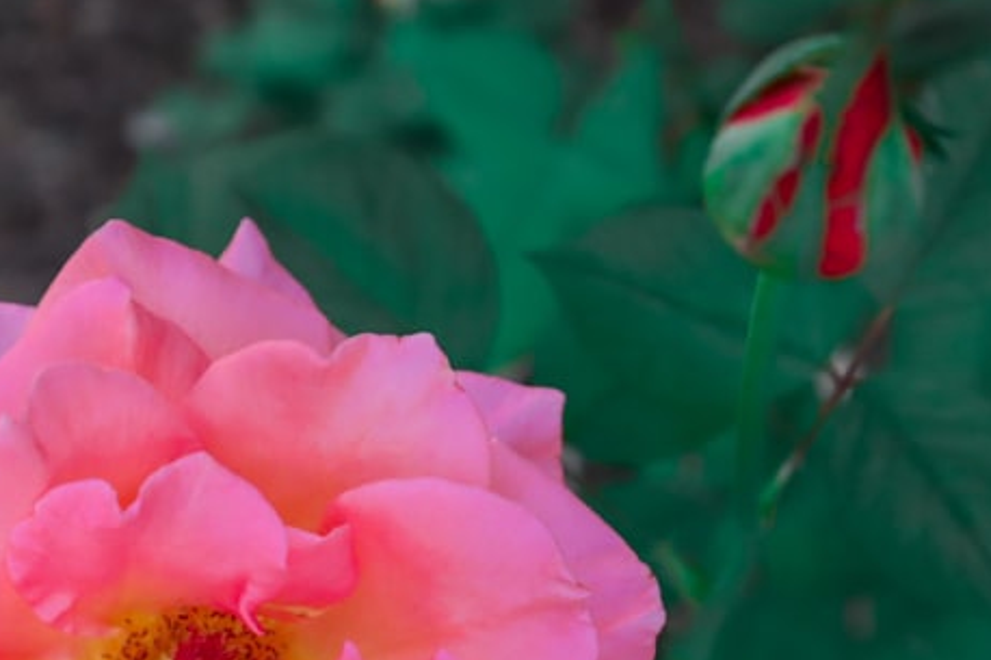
What's the actual width across the red and white rose bud at x=793, y=148?
2.5cm
distance from camera to the rose petal at x=609, y=604?
28.3cm
The rose petal at x=609, y=604 to the red and white rose bud at x=793, y=148, how far?
5.5cm
